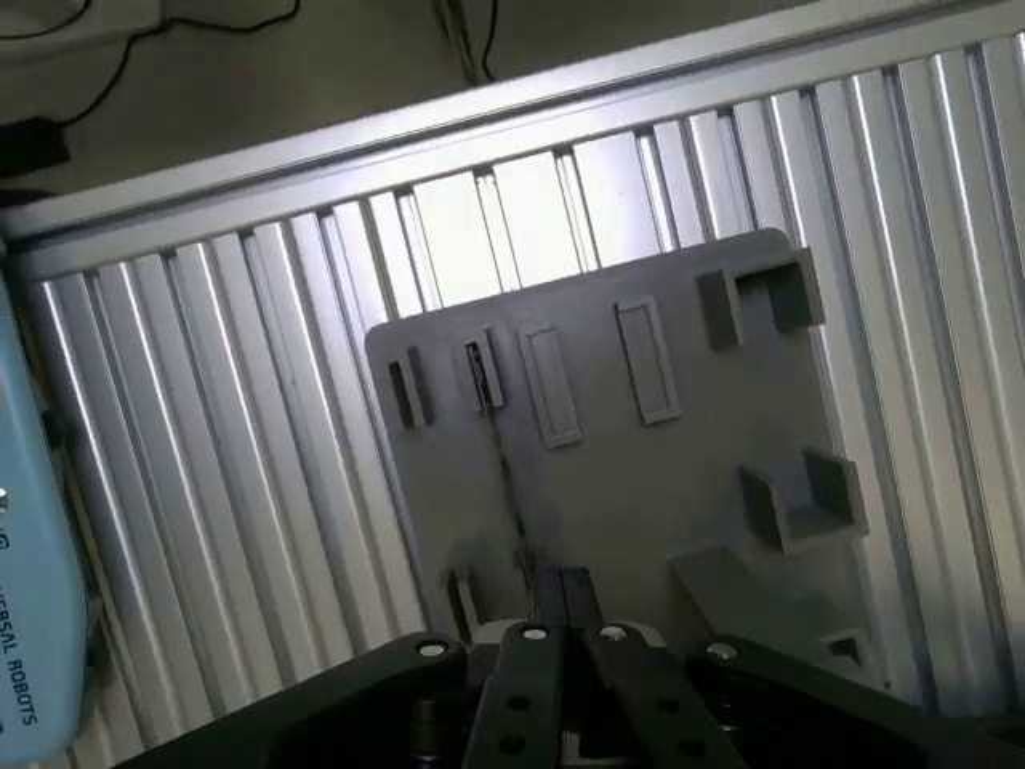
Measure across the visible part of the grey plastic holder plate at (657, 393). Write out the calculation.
True size ~ 20.8 cm
Edge pixels: (405, 509), (825, 422)
Apparent size = sqrt((825 - 405)**2 + (509 - 422)**2) = 429 px
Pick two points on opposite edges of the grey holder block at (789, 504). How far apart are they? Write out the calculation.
True size ~ 5.1 cm
Edge pixels: (747, 515), (859, 487)
Apparent size = sqrt((859 - 747)**2 + (515 - 487)**2) = 115 px
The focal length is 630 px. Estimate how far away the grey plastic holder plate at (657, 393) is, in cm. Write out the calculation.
Depth = focal length * true size / apparent size = 630 * 20.8 / 429 = 30.5 cm
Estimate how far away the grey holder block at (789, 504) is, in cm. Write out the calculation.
Depth = focal length * true size / apparent size = 630 * 5.1 / 115 = 27.9 cm
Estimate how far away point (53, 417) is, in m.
0.294
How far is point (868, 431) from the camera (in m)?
0.310
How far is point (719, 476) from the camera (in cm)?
30.3
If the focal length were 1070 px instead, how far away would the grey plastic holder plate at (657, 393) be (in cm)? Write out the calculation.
Depth = focal length * true size / apparent size = 1070 * 20.8 / 429 = 51.9 cm
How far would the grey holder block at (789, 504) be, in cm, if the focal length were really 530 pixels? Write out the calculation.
Depth = focal length * true size / apparent size = 530 * 5.1 / 115 = 23.5 cm
